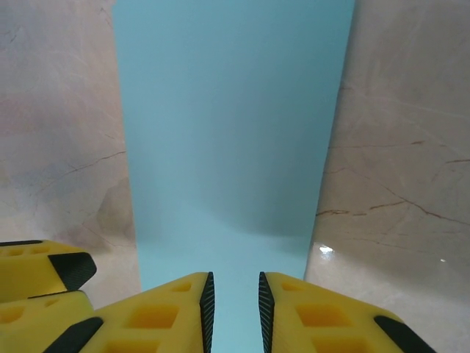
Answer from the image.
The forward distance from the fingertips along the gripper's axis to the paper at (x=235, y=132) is 0.034m.
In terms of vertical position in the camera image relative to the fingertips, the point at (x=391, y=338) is further down.
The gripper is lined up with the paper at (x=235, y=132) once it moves 0.000m to the left and 0.040m up.
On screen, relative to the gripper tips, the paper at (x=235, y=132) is higher.
